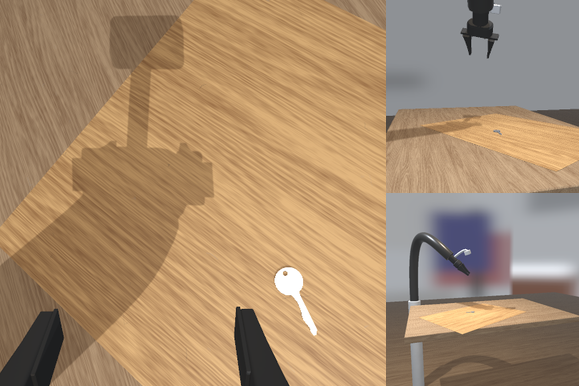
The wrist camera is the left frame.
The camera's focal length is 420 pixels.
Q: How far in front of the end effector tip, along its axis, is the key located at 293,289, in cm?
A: About 16.3cm, forward only.
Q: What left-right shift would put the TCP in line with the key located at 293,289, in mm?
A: Something like 97mm right.
